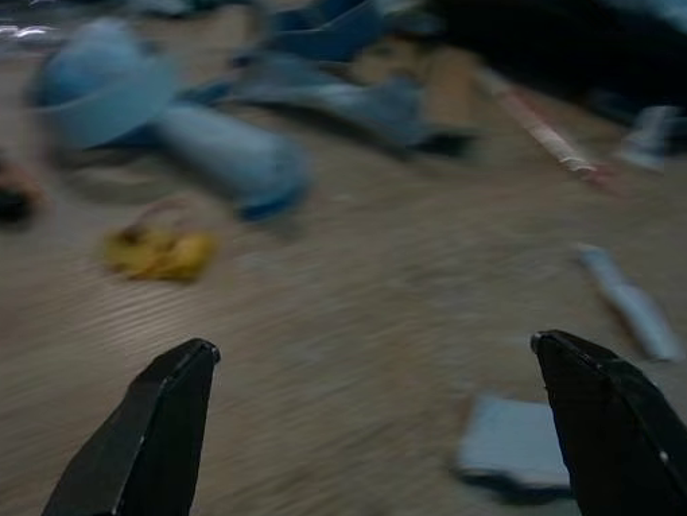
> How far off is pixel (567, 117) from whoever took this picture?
0.340 metres
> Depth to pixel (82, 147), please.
0.268 metres
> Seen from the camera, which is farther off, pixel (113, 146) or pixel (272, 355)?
pixel (113, 146)
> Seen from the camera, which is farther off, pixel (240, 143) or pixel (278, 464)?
pixel (240, 143)
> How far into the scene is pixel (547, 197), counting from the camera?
0.281 metres
